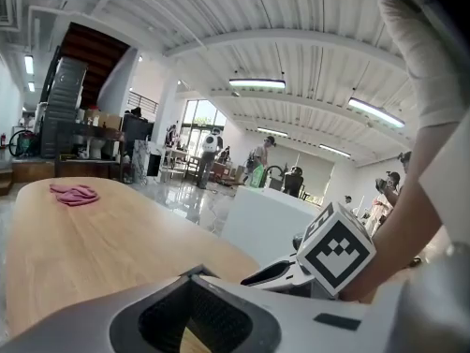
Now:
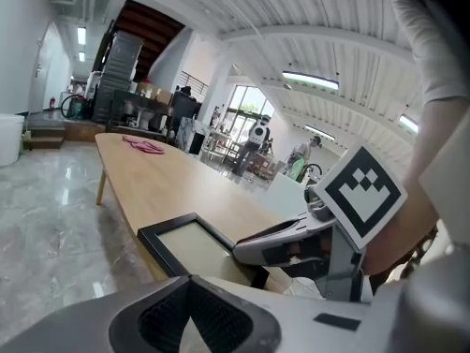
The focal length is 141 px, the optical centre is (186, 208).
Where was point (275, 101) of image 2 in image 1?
[226, 110]
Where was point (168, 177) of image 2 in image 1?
[88, 252]
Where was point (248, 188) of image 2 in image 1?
[214, 200]
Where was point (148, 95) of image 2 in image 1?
[95, 123]
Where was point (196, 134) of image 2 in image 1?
[151, 155]
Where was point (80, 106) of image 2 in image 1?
[27, 142]
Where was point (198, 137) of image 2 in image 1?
[153, 158]
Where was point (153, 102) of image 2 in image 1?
[101, 130]
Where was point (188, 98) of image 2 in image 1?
[139, 120]
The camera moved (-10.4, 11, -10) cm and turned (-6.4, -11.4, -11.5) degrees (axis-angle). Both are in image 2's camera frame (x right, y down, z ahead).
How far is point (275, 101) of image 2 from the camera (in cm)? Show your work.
Match in image 1: (226, 110)
Lens distortion: too large to triangulate
Estimated depth ~ 350.4 cm
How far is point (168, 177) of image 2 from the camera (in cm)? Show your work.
Match in image 1: (88, 252)
Lens distortion: too large to triangulate
Estimated depth ~ 38.2 cm
